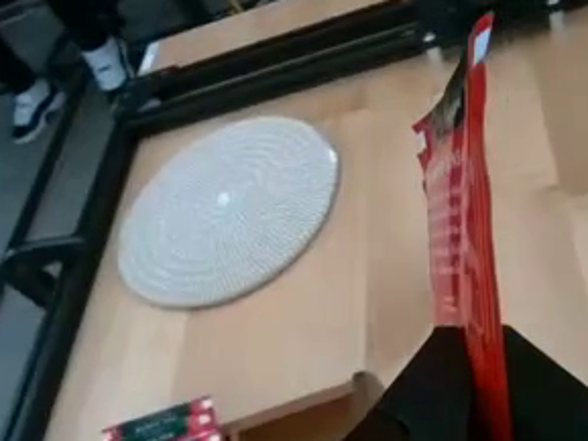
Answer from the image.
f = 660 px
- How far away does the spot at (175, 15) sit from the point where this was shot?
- I'd say 258.5 cm.
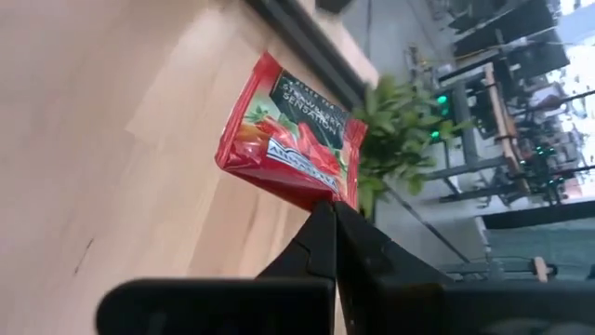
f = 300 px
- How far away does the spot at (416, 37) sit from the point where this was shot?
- I'd say 395.8 cm.
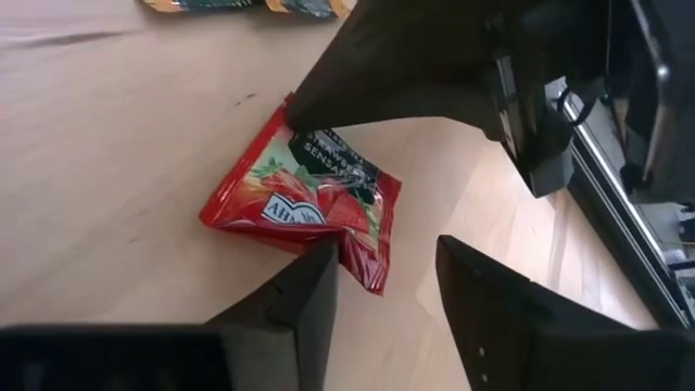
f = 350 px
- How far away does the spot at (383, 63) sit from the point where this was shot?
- I'd say 12.9 cm.
